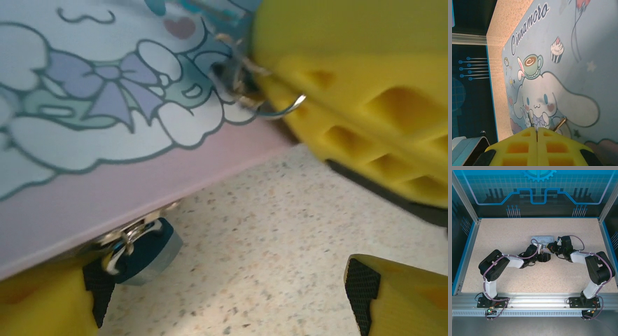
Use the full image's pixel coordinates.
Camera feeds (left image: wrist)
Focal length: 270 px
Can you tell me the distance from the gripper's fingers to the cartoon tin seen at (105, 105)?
67mm

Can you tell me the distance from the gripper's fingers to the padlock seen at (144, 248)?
29mm

